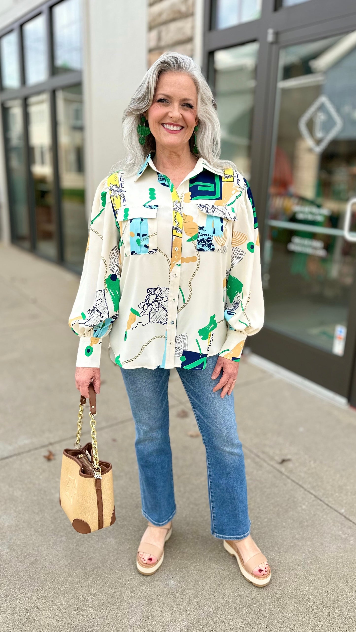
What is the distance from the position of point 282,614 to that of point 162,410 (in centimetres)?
87

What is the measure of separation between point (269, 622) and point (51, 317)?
393 cm

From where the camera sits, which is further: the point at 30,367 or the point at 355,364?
the point at 30,367

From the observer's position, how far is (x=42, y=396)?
3426 millimetres

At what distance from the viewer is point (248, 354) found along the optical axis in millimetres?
4137

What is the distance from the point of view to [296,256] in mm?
4434

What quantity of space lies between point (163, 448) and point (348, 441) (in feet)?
4.82

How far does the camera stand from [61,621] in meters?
1.76

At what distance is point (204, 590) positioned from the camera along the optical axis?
190 cm

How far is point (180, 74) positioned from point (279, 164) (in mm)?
2893

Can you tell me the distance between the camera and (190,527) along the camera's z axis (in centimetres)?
225

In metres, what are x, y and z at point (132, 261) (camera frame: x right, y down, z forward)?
(-0.16, -0.19, 1.68)

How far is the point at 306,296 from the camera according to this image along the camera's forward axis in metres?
4.57

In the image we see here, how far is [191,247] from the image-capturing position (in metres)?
1.67

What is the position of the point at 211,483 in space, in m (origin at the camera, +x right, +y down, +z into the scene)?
(0.14, 0.68, 1.93)

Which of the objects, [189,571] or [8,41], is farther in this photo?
[8,41]

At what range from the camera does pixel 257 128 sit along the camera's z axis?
3.65 m

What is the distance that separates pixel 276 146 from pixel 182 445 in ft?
8.24

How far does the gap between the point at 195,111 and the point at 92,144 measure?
13.6 ft

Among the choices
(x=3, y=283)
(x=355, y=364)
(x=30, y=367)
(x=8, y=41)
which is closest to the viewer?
(x=355, y=364)

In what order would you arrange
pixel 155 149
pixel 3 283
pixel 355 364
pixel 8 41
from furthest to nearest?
pixel 8 41 > pixel 3 283 > pixel 355 364 > pixel 155 149

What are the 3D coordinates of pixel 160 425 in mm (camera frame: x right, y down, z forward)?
(-71, 438, 1911)

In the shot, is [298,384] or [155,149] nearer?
[155,149]
